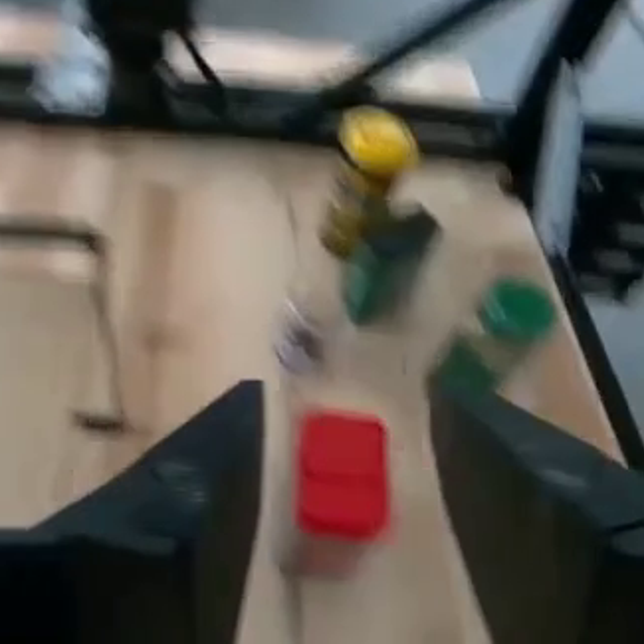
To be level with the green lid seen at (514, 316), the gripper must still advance 244mm.
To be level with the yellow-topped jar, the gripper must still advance 361mm.
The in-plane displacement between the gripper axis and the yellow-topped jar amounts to 51mm right and 6mm up.
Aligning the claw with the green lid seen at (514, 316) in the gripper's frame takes 121mm right and 82mm down.
